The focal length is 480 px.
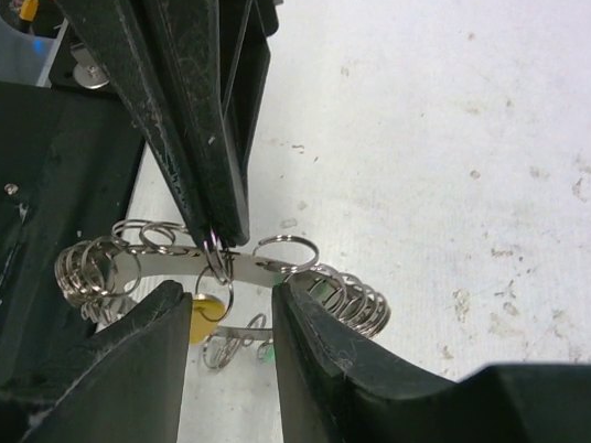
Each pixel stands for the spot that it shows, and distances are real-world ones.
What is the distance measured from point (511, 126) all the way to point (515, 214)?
0.08m

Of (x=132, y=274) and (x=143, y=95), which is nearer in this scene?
(x=143, y=95)

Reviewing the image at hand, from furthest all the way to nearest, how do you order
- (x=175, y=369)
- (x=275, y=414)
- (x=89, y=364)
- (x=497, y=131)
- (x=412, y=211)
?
(x=497, y=131)
(x=412, y=211)
(x=275, y=414)
(x=175, y=369)
(x=89, y=364)

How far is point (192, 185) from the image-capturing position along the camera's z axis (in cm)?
13.2

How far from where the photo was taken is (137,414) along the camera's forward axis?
7.4cm

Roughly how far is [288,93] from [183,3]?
10.36 inches

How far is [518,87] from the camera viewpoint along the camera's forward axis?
0.41 m

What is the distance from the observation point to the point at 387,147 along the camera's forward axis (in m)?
0.36

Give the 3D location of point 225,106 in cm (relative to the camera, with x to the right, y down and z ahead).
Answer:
(-2.0, -3.3, 13.5)

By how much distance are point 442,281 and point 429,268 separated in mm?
12

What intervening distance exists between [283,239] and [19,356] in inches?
7.00

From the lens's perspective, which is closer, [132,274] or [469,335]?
[132,274]

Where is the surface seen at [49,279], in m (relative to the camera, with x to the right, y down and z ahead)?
(-0.155, 0.036, 0.283)

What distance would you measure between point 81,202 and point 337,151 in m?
0.18

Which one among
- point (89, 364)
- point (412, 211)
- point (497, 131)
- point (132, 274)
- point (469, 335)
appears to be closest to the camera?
point (89, 364)

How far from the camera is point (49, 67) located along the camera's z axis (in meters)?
0.35

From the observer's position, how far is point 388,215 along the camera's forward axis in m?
0.34

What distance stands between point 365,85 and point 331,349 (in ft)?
1.07

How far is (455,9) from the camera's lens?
1.435 feet

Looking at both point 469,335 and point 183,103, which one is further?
point 469,335

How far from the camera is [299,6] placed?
0.41 m

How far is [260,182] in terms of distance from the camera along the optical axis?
13.29 inches

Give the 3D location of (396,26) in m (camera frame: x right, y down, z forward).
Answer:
(0.083, -0.164, 0.418)
